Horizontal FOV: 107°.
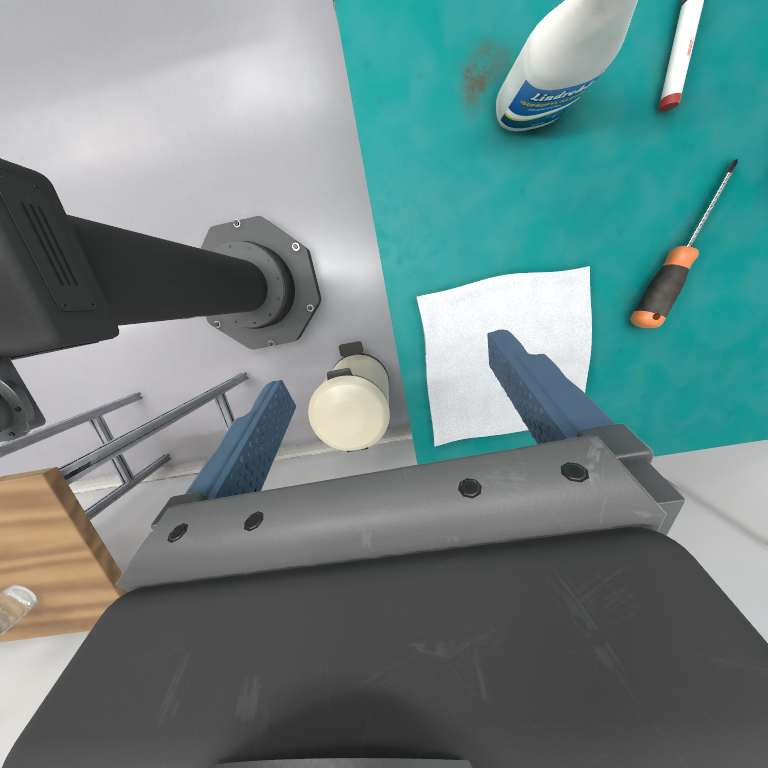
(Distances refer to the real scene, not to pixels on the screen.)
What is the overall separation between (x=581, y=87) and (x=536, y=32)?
6.6cm

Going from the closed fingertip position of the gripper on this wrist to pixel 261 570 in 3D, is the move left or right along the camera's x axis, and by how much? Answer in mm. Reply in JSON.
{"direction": "left", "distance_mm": 25}

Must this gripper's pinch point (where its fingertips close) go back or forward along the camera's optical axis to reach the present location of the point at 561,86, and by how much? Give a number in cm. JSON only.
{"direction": "forward", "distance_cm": 10.5}

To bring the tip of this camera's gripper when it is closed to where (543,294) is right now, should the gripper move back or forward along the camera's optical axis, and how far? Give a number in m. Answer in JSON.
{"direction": "forward", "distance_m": 0.227}

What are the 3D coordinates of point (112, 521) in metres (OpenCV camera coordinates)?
(-0.976, 0.494, 1.018)

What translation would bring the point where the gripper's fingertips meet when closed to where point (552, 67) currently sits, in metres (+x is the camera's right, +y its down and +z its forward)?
(0.145, -0.265, 0.089)

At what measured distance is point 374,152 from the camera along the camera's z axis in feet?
1.116

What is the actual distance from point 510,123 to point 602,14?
11.4cm

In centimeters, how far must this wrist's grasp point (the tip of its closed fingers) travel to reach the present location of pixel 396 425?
113.1

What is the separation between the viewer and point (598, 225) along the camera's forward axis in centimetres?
36.0

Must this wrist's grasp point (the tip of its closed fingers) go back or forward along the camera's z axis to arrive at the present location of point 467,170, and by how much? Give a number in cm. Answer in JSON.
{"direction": "forward", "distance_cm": 19.0}

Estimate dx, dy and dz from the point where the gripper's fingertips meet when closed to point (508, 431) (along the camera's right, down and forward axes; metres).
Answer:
(0.194, 0.080, 0.286)

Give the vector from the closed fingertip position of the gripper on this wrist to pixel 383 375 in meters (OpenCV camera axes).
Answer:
(-0.002, -0.025, 0.900)

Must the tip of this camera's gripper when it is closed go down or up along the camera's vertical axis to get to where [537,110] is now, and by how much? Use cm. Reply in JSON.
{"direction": "up", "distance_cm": 27.5}

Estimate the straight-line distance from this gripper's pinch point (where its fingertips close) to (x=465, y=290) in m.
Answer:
0.277

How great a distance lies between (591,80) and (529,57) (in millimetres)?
65

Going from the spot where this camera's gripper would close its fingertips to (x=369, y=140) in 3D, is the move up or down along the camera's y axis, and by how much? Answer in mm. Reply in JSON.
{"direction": "up", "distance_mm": 283}

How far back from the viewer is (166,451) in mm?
1322

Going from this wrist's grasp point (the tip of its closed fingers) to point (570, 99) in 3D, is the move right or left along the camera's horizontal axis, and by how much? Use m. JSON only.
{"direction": "right", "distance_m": 0.187}

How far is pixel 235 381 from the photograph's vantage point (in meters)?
1.121
